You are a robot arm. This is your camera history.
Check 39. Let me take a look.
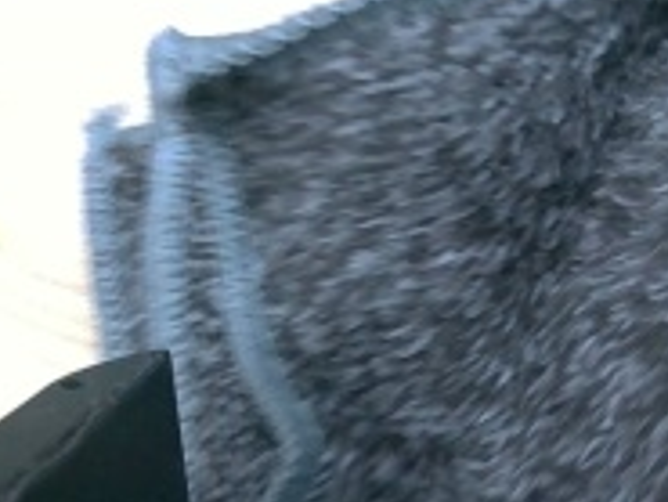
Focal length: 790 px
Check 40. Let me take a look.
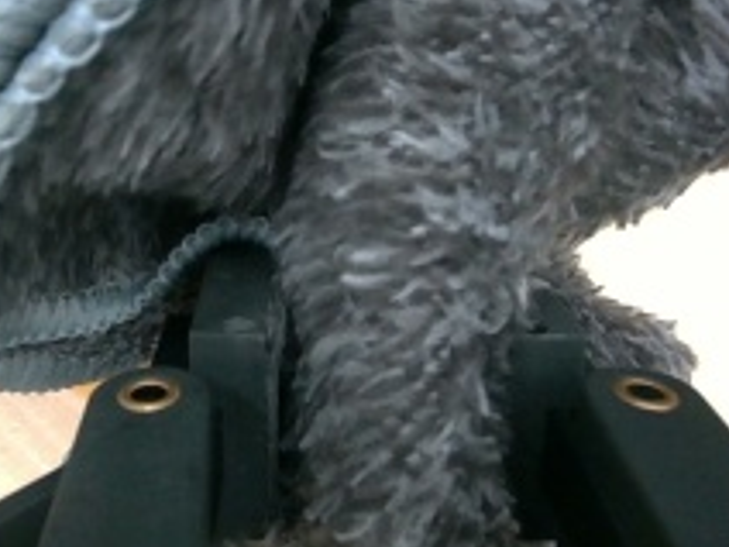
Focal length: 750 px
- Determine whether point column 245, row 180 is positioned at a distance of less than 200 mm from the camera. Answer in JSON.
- {"result": true}
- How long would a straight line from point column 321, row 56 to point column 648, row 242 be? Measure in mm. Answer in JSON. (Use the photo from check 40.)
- {"result_mm": 173}
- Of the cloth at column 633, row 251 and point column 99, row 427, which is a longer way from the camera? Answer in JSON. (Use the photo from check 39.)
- {"result": "cloth at column 633, row 251"}
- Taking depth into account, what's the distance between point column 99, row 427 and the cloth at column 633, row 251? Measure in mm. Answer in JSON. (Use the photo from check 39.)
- {"result_mm": 67}
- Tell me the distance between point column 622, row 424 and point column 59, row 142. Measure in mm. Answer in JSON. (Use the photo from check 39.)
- {"result_mm": 114}
